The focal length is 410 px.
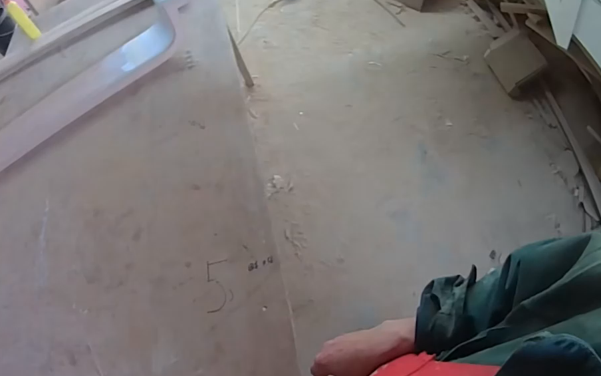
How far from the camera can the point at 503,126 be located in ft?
5.511

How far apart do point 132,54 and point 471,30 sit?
176.7 centimetres

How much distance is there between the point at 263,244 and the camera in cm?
79.7

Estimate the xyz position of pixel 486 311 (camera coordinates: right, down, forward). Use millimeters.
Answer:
(216, 143, 417)

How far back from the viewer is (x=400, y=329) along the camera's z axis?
0.492 meters

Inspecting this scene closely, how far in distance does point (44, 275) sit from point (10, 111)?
71.1 centimetres

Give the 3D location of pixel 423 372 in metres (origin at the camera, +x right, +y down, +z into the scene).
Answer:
(0.112, 0.157, 0.316)

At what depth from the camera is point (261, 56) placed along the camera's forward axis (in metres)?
2.117

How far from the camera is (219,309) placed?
0.753 metres

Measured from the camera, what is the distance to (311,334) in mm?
1480

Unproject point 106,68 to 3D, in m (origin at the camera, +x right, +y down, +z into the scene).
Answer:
(-0.563, -0.346, 1.065)

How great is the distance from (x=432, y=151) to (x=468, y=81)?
443mm

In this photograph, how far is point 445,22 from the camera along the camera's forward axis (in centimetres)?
203.0

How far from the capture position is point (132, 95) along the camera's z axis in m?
1.059

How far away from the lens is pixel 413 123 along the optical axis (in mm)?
1781
